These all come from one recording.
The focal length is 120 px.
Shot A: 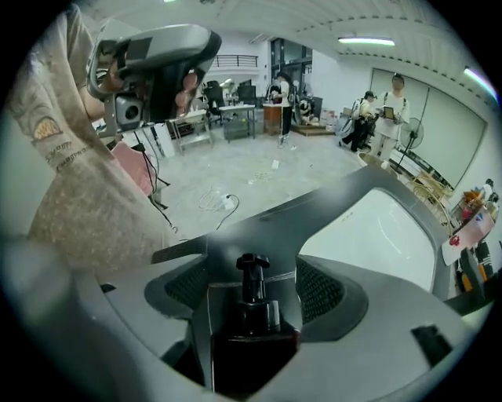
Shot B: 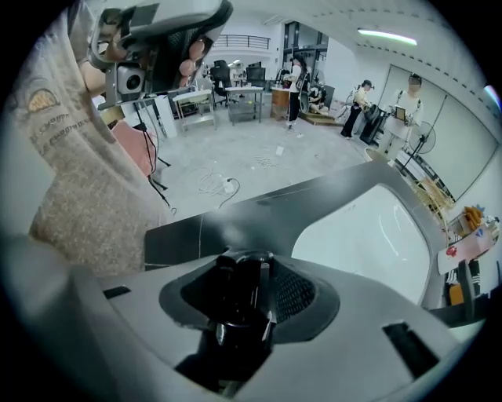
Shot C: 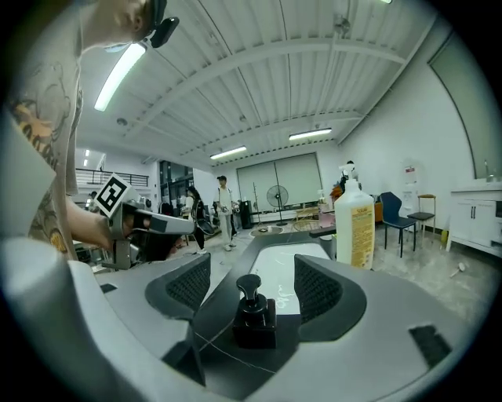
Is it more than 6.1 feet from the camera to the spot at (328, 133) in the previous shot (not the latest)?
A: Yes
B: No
A
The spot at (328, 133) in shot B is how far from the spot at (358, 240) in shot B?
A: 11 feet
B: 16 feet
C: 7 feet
A
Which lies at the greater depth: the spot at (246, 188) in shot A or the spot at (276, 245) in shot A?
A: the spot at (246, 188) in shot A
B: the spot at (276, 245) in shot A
A
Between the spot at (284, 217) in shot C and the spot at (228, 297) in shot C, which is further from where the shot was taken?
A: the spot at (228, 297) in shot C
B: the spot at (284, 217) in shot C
B
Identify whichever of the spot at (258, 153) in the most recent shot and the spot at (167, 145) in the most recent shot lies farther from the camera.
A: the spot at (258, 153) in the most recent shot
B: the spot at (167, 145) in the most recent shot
A
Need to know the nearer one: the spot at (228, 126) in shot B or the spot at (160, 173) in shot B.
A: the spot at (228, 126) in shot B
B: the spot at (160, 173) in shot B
B
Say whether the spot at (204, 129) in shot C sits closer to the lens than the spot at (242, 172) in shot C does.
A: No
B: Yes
B
